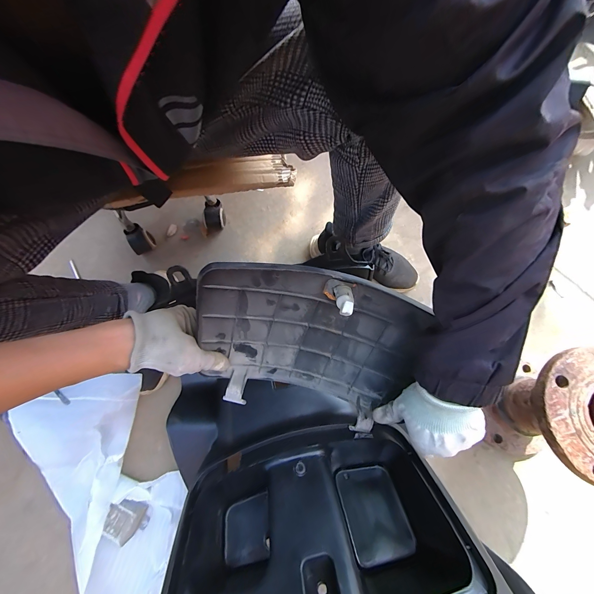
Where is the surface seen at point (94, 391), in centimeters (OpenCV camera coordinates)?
(-37.6, 17.5, 49.1)

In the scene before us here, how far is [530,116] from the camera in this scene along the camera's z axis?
133 millimetres

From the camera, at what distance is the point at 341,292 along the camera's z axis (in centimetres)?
28.3

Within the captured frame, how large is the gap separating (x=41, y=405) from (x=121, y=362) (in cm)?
38.3

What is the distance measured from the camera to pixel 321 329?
0.34 metres

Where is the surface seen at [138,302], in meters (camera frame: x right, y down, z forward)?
(-0.285, 0.010, 0.475)

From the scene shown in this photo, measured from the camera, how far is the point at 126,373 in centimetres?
50.9

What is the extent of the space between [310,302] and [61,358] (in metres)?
0.24

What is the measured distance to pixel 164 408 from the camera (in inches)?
21.32

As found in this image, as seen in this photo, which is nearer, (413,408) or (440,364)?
(440,364)

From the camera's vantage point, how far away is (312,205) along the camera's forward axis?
2.196 ft

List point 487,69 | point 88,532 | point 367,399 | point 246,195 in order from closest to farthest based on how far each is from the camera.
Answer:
1. point 487,69
2. point 367,399
3. point 88,532
4. point 246,195

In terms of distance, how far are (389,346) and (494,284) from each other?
165mm

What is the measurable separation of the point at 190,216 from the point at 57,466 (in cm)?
55.1

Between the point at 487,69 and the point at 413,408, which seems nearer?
the point at 487,69

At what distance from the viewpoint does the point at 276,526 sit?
0.29 meters

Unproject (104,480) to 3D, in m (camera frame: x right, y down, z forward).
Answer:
(-0.336, 0.321, 0.463)

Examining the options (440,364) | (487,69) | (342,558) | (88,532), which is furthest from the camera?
(88,532)

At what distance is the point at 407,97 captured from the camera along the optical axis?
157 mm

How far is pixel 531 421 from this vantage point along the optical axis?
1.450ft

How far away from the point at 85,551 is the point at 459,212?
2.288 ft

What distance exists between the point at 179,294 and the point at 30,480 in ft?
1.63

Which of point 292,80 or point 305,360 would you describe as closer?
point 292,80
